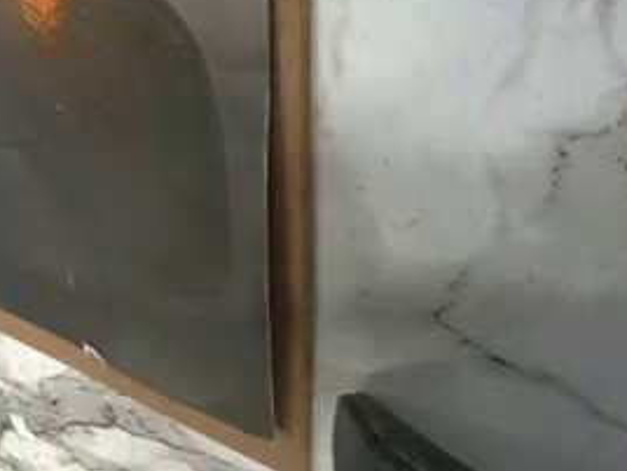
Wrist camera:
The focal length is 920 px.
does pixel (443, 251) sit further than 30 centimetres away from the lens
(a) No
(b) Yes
a

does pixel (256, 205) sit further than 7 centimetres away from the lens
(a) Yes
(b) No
a

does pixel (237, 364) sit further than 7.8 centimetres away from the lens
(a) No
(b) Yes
b

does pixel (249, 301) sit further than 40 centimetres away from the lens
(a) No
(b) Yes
a

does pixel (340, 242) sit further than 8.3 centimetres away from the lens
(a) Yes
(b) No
a

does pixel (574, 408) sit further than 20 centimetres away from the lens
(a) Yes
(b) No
b

